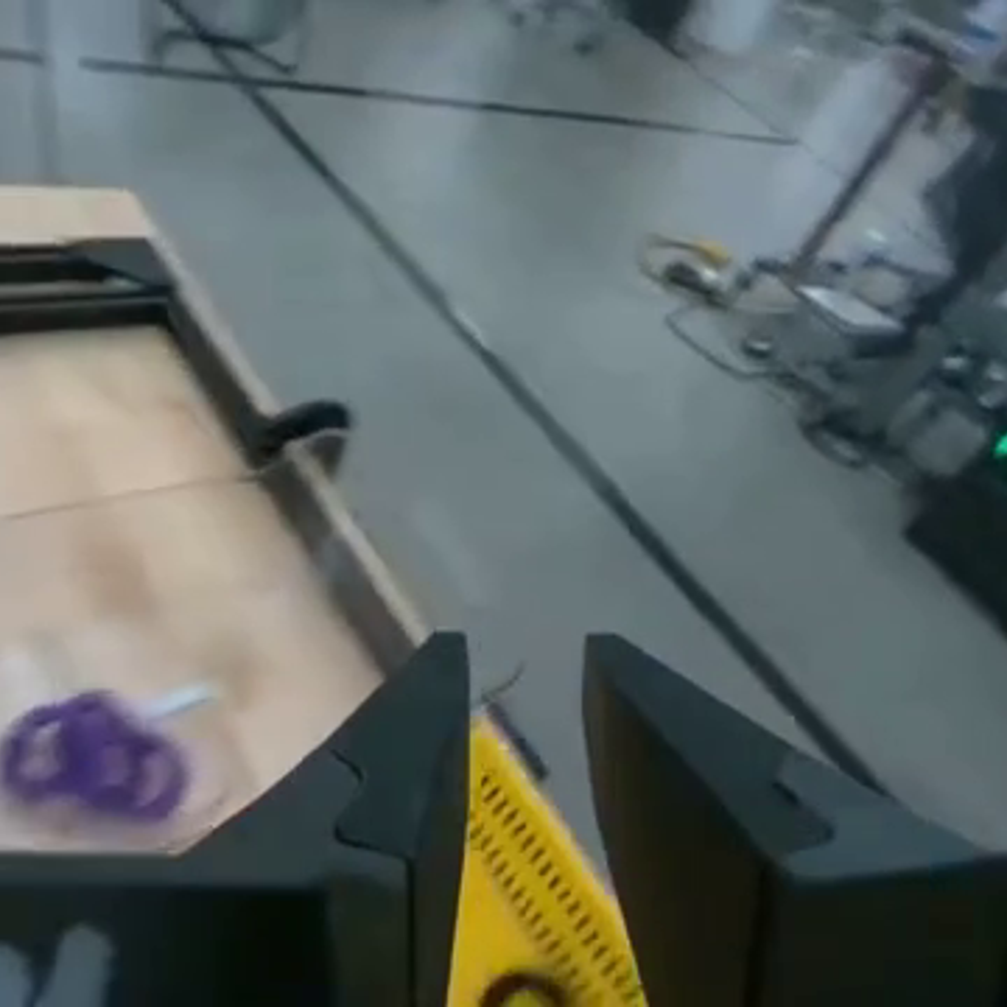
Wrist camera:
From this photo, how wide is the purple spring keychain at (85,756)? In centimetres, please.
5.3 centimetres
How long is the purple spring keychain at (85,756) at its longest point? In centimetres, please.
8.0 centimetres
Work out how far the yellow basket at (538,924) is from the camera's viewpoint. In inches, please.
16.7 inches
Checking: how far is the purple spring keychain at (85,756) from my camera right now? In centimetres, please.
39.8 centimetres
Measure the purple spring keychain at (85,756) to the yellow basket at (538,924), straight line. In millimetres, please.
221 millimetres
